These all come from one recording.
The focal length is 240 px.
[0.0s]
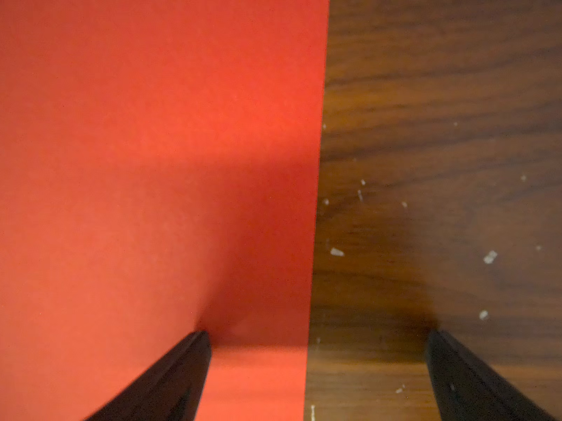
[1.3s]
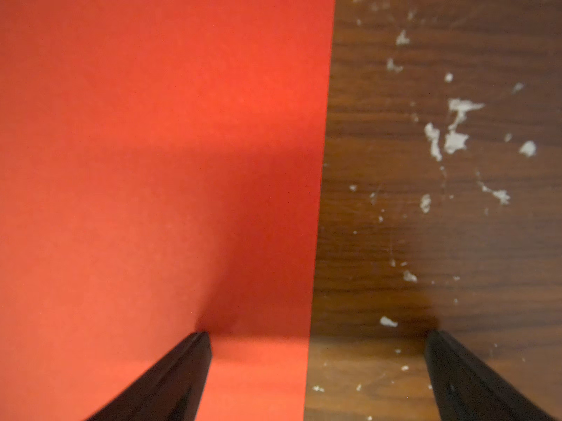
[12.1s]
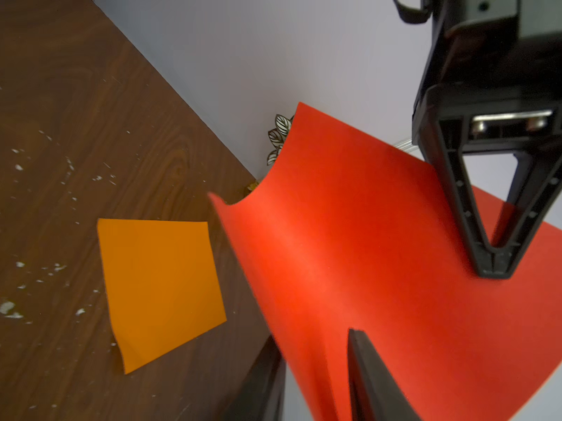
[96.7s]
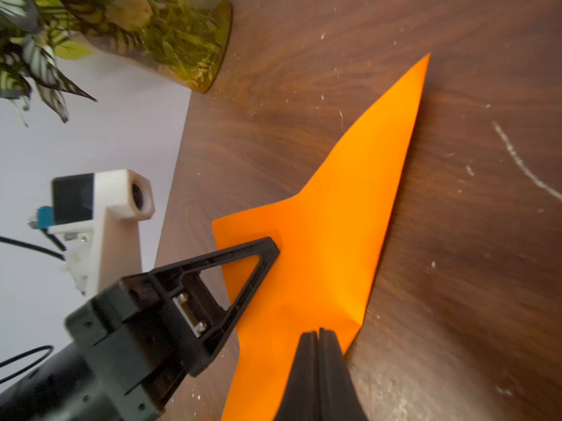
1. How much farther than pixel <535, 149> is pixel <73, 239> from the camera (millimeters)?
by 90 mm
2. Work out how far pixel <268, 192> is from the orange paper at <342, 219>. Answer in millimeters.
Roughly 98 mm in a straight line.
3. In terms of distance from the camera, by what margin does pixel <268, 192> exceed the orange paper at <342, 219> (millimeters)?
My estimate is 83 mm.
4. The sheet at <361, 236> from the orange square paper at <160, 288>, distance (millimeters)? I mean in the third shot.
They're about 388 mm apart.
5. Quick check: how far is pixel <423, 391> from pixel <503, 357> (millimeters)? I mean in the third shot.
Best guess: 40 mm.
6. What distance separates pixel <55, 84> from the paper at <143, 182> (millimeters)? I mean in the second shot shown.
It's about 34 mm.
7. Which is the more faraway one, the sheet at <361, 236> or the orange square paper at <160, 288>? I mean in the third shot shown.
The orange square paper, by depth.
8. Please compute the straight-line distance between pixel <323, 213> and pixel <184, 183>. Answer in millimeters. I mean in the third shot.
Straight line: 486 mm.
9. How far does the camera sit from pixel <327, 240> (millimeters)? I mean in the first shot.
84 mm.
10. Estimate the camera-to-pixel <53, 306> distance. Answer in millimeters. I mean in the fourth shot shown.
It's 516 mm away.
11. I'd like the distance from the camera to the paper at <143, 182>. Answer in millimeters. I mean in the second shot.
Close to 83 mm.
